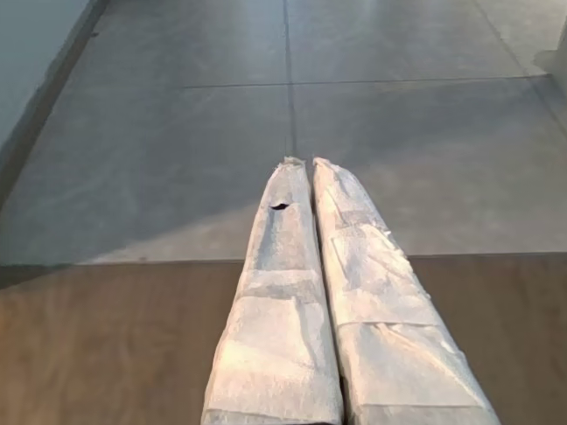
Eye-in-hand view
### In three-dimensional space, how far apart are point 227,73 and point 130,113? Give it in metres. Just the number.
0.30

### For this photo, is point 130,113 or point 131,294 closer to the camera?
point 131,294

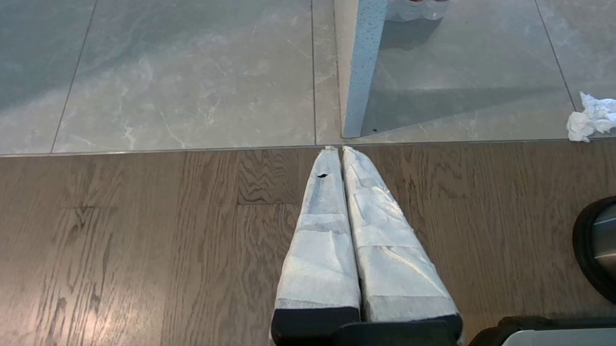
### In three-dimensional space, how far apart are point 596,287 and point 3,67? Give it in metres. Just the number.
1.44

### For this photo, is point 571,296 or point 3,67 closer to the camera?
point 571,296

